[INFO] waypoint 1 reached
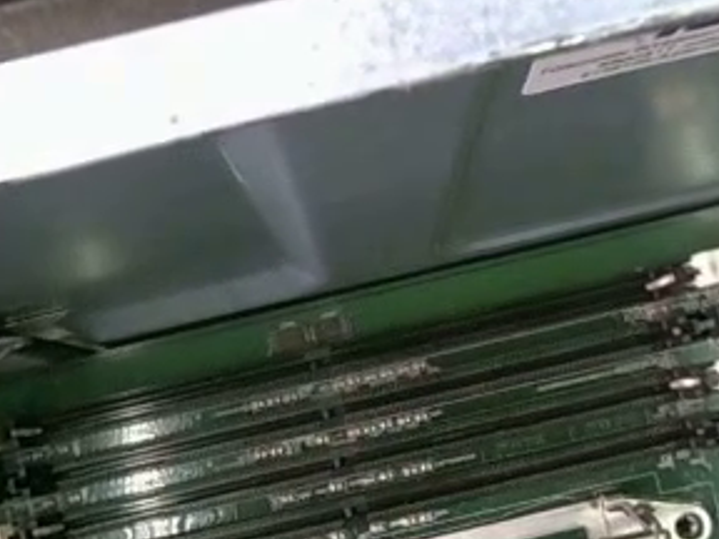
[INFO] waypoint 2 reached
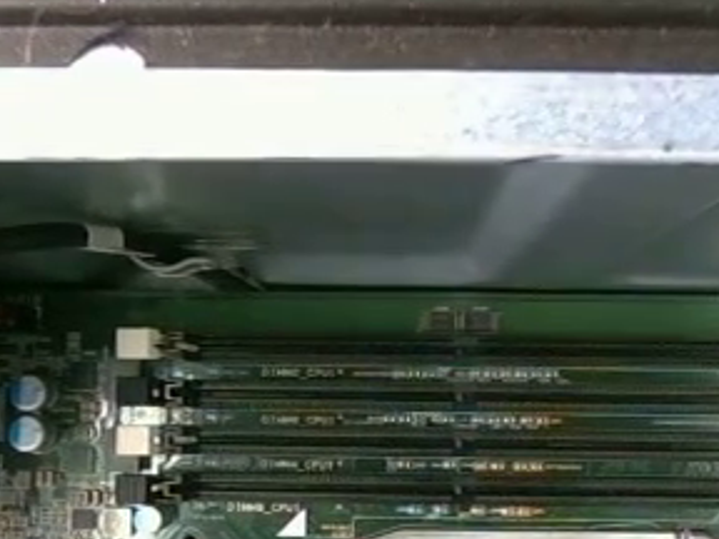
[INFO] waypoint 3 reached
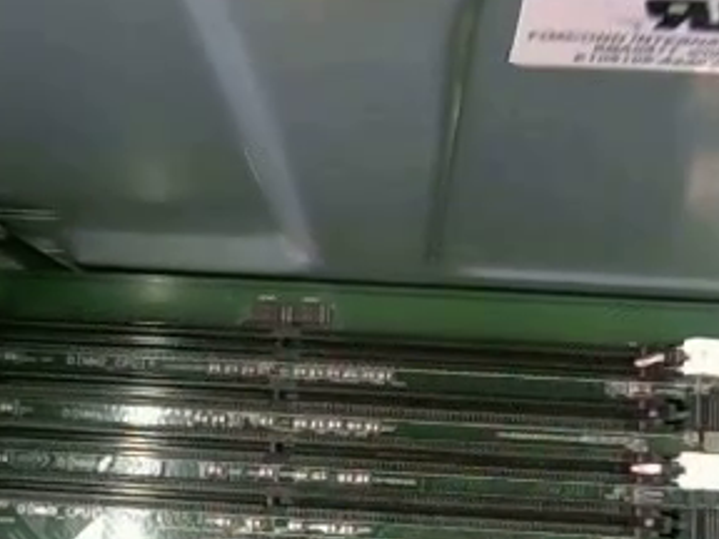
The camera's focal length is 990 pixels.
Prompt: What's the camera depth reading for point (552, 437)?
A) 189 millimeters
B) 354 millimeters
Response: A)

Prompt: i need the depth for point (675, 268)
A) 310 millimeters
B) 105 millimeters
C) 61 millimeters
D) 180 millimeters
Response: D)

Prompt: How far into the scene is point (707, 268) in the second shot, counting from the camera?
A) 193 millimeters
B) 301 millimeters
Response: A)

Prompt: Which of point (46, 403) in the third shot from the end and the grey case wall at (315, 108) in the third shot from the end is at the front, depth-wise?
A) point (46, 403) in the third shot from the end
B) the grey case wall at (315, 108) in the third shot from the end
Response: B)

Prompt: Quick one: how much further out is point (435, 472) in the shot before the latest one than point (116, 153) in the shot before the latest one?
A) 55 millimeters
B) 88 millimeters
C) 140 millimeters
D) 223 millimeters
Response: C)

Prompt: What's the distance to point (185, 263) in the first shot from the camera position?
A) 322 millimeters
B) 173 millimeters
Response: B)

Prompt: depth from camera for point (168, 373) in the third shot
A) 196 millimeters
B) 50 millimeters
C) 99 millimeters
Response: A)

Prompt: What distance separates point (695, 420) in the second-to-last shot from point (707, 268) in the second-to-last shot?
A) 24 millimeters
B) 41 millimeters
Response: B)

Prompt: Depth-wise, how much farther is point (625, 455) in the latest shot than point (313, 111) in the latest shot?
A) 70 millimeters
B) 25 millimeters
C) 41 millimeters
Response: A)

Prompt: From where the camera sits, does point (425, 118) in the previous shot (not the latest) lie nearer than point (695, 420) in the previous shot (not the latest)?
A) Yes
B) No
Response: A)

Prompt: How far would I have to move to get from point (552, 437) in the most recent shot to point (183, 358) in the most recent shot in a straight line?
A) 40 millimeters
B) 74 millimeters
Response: B)

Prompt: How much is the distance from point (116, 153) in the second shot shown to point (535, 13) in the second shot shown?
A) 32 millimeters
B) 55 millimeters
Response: A)

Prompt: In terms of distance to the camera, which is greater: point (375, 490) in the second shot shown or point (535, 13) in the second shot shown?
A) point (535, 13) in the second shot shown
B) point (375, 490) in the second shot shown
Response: B)

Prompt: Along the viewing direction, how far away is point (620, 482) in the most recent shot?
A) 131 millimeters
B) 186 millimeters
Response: B)

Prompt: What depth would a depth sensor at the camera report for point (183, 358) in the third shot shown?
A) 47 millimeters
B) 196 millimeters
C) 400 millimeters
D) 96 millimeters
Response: B)

